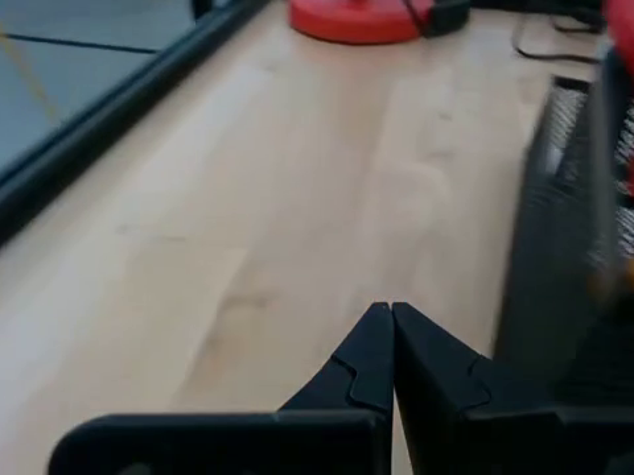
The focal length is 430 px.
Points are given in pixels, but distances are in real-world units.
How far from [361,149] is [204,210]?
0.10 m

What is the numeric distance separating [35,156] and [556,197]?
25.9cm

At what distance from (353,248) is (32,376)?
13.6cm

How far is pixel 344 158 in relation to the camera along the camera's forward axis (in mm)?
259

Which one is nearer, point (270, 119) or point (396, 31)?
point (270, 119)

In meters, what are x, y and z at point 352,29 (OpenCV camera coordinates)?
(0.031, -0.184, 0.377)

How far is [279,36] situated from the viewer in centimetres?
40.5

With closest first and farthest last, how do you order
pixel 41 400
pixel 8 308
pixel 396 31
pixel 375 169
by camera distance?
pixel 41 400, pixel 8 308, pixel 375 169, pixel 396 31

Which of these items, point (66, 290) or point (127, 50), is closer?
point (66, 290)

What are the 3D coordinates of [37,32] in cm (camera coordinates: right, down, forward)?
(-166.7, -123.0, 267.7)

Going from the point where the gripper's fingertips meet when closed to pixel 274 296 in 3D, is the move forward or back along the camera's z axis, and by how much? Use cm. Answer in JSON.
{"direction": "forward", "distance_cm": 7.7}

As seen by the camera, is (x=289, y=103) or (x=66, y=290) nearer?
(x=66, y=290)

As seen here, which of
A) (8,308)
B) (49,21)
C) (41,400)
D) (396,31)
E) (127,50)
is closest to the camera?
(41,400)

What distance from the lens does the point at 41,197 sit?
0.23 metres

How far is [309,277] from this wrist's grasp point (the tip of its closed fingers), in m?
0.09

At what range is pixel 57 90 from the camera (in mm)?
2127

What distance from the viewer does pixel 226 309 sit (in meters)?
0.18

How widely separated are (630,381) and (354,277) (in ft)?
0.37

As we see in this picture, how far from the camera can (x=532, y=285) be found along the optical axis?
0.15 metres

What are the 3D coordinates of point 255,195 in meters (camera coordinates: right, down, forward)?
(-0.033, -0.022, 0.235)

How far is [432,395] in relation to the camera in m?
0.07

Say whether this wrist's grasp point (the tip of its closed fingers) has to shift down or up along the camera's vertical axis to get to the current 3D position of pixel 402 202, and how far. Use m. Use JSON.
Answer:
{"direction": "up", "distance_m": 0.039}

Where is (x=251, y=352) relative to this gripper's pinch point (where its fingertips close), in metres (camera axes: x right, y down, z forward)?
(-0.043, 0.024, 0.057)

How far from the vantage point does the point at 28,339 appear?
0.565 ft

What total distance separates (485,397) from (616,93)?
0.11m

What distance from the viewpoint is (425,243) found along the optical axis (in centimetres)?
20.6

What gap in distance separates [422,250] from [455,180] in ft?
0.20
